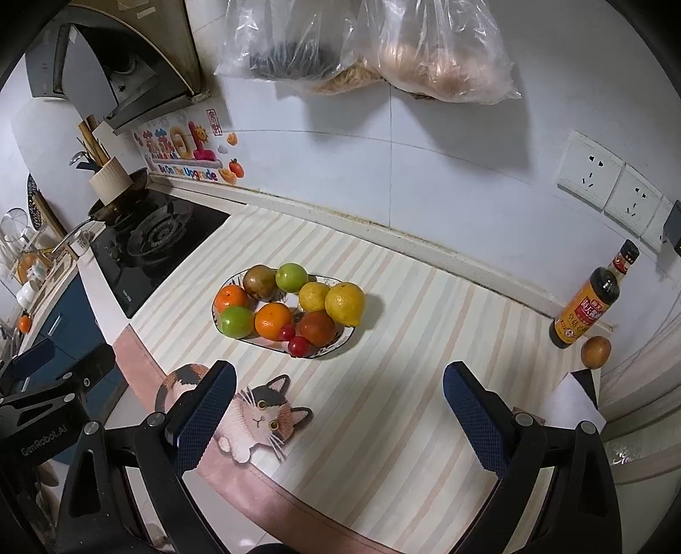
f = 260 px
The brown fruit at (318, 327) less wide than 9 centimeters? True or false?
True
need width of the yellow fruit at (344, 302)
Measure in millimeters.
About 59 millimeters
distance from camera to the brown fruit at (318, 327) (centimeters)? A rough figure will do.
About 39 centimeters
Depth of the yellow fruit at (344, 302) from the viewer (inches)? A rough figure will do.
About 15 inches
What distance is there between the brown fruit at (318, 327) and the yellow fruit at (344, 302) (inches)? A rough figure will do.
About 2 inches
